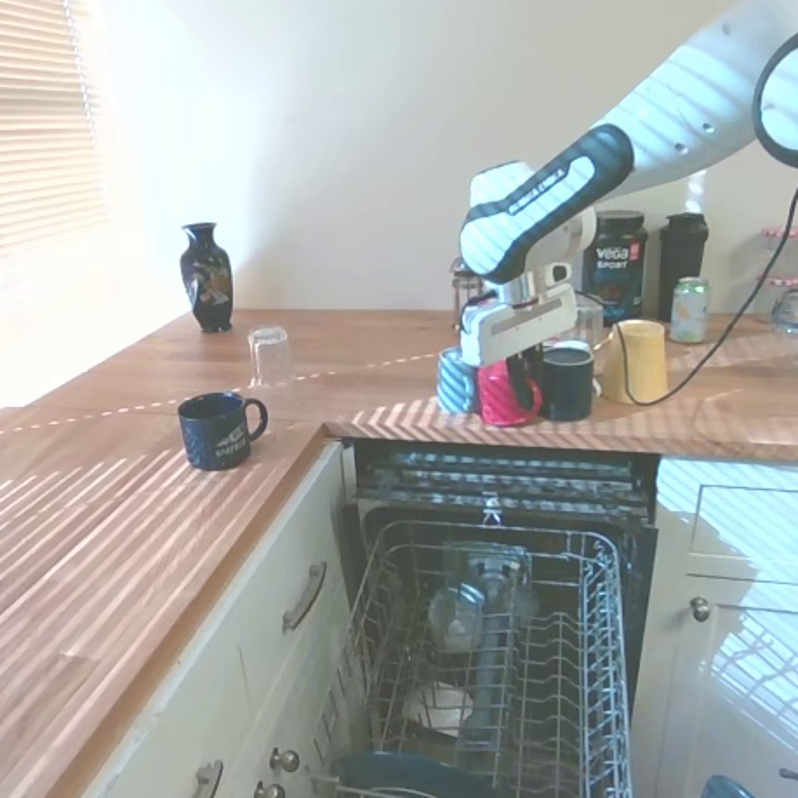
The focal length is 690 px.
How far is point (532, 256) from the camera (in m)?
0.812
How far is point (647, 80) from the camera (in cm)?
65.0
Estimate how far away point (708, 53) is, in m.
0.579
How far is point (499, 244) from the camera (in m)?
0.790
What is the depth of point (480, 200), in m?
0.910
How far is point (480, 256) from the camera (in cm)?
81.2
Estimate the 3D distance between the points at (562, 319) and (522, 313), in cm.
7.8
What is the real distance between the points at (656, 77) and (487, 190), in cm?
28.3
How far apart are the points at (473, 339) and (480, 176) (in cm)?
21.3
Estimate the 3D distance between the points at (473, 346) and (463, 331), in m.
0.026
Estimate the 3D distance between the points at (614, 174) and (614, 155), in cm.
1.8
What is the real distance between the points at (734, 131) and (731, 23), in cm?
8.6
